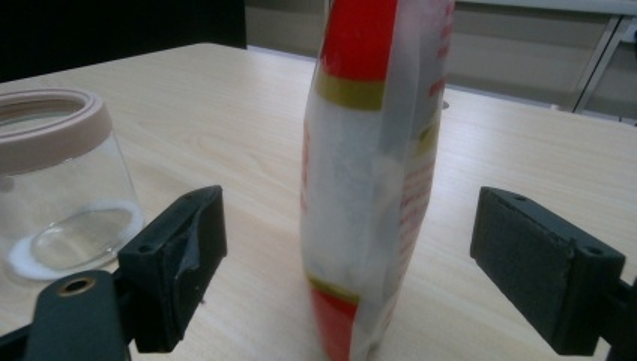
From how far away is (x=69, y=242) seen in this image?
186 mm

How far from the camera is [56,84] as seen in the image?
48.8cm

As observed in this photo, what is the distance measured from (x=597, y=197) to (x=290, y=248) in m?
0.258

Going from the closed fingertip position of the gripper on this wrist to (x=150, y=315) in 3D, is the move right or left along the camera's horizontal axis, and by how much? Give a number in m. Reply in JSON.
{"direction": "left", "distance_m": 0.042}

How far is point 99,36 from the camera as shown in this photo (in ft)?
2.995

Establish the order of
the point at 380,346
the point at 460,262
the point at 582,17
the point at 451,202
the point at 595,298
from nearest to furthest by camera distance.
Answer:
the point at 595,298
the point at 380,346
the point at 460,262
the point at 451,202
the point at 582,17

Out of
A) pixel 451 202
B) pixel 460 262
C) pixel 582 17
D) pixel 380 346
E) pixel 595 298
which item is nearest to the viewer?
pixel 595 298

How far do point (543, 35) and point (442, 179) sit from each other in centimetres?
125.6

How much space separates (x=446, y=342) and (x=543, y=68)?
1.418 m

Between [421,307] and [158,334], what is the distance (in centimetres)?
15.5

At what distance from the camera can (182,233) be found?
0.071 meters

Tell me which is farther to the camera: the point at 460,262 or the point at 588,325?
the point at 460,262

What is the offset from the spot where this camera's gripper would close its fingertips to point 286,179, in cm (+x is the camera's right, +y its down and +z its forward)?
(-3.7, -0.7, 17.5)

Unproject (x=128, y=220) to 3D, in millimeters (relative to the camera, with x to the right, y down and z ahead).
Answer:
(-123, 26, 211)

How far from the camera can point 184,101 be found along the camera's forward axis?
436mm

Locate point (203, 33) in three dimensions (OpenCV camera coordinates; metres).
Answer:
(-0.419, -0.536, 1.189)

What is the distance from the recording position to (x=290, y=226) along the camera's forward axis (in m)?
0.239

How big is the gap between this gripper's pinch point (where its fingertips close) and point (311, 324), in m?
0.096

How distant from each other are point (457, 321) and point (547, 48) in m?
1.392

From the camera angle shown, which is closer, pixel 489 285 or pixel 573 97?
pixel 489 285

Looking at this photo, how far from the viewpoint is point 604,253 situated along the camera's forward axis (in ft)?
0.210

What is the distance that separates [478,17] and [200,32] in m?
1.048

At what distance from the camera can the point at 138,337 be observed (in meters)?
0.067

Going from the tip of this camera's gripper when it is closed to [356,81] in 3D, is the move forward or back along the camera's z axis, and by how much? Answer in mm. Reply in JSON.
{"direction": "back", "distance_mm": 33}

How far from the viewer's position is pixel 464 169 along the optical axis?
0.305m

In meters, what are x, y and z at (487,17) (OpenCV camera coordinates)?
(0.645, -0.620, 1.233)

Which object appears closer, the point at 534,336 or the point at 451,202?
the point at 534,336
